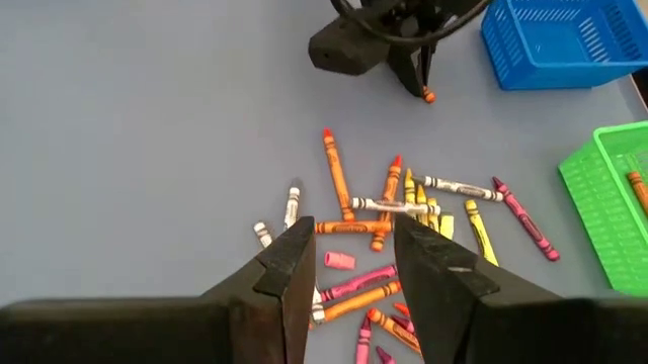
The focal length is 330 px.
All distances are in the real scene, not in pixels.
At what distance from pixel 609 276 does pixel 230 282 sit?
374 mm

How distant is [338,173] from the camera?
0.956ft

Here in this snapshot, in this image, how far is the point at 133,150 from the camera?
0.280 m

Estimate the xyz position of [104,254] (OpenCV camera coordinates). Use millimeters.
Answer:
(-167, 56, 251)

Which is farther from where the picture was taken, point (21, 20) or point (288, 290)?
point (21, 20)

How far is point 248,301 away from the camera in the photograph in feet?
0.184

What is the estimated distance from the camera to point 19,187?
0.258 meters

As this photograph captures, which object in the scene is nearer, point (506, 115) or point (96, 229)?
point (96, 229)

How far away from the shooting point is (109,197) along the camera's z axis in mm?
265

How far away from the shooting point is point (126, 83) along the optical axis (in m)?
0.299

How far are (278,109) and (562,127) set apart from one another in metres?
0.303

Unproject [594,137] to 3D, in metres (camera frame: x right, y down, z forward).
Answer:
(0.236, -0.038, 0.282)

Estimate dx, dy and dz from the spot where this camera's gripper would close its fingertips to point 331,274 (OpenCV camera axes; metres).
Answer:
(-0.003, 0.058, 0.160)

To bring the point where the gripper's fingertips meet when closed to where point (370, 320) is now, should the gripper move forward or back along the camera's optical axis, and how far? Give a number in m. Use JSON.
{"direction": "forward", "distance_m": 0.152}

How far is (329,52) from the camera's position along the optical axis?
0.797 feet

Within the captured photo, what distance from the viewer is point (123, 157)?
277 millimetres

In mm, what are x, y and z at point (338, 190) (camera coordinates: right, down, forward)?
(14, 8, 287)

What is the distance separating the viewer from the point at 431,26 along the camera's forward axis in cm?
27.2

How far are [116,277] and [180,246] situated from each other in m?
0.050

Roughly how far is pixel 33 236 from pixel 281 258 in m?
0.273

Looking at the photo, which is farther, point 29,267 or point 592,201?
point 592,201

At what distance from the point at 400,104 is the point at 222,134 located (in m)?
0.176

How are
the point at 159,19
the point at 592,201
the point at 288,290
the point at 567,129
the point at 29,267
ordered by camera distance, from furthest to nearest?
1. the point at 567,129
2. the point at 159,19
3. the point at 592,201
4. the point at 29,267
5. the point at 288,290

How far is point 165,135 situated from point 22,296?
0.155m

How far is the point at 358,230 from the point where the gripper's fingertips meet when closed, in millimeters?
168

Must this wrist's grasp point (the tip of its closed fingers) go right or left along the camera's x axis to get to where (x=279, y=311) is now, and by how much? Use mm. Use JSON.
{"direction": "left", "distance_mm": 18}

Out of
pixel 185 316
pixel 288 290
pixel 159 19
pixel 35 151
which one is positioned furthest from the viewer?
pixel 159 19
